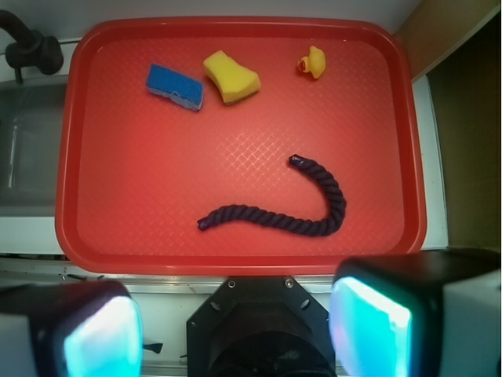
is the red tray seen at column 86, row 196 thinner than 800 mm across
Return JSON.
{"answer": true}

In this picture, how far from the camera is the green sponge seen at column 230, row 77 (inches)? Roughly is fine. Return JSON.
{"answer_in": 11}

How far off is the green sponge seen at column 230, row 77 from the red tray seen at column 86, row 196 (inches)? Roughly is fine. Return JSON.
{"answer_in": 8}

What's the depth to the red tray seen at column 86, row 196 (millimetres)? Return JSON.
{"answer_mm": 288}

